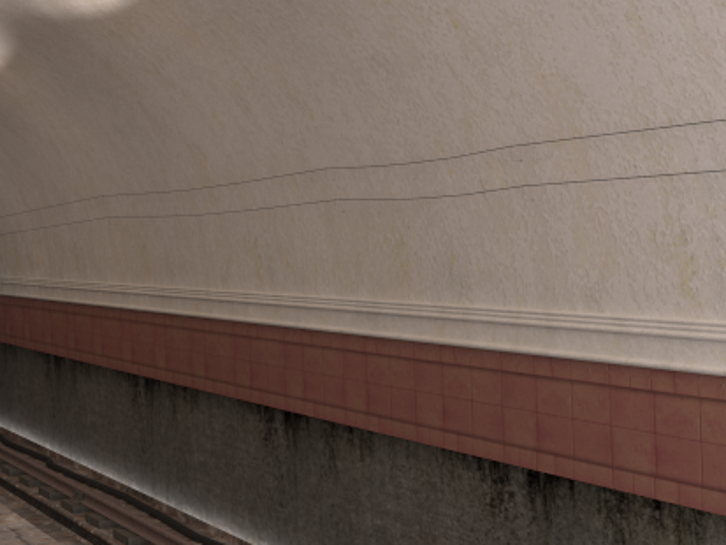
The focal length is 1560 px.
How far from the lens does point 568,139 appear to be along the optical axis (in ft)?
27.0

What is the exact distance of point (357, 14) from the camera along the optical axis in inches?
371

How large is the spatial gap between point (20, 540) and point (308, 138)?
3566 mm

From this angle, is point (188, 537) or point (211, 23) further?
point (188, 537)

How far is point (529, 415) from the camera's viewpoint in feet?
29.8

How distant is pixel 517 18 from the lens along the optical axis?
8.01m

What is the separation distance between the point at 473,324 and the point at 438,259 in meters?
0.58

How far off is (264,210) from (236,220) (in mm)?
729

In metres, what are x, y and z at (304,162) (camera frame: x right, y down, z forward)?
(-0.42, -0.81, 11.55)

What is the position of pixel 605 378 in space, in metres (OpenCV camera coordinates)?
(1.30, 0.57, 8.32)

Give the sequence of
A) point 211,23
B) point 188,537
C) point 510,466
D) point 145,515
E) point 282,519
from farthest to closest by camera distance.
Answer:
point 145,515, point 188,537, point 282,519, point 211,23, point 510,466

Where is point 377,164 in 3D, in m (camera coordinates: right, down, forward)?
(0.10, -0.73, 10.47)

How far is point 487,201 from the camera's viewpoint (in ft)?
30.3

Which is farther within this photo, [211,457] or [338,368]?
[211,457]

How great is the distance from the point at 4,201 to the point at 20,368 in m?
2.47

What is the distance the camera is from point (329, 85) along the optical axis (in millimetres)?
10485

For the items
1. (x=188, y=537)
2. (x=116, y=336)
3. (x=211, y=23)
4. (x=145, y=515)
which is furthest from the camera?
(x=116, y=336)

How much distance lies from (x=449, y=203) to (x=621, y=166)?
6.61 feet

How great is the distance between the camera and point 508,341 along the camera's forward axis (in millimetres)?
9247

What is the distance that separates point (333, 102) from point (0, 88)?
7.63 metres

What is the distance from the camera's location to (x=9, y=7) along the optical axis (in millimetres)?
13824

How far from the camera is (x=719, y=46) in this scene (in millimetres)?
6755

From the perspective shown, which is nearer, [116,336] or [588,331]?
[588,331]
